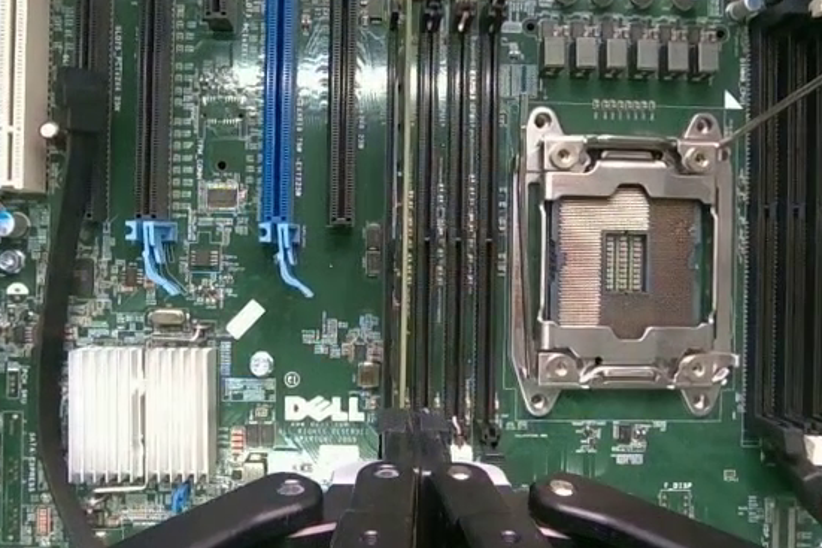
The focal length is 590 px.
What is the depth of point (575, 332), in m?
0.193
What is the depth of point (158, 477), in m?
0.187
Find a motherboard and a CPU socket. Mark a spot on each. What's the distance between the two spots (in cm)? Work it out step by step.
Motherboard: at (405, 147), depth ≈ 19.2 cm
CPU socket: at (621, 232), depth ≈ 19.6 cm
Gap across the image ≈ 7.8 cm
Depth gap = 19.6 - 19.2 = 0.4 cm
Distance = √(gap across the image² + depth gap²) = √(7.8² + 0.4²) = 7.8 cm
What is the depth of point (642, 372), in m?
0.193
